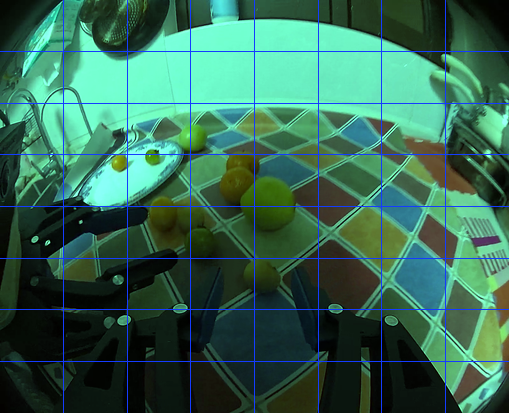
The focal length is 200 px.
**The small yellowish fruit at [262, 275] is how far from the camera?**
140 mm

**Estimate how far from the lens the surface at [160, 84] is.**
338 mm

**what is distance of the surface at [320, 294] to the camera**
84 mm

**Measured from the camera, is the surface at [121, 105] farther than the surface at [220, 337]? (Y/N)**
Y

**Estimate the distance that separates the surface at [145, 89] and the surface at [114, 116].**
140 mm

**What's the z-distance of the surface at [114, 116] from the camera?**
386 mm

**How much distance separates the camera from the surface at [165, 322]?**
65 mm

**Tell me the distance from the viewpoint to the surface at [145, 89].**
341 mm

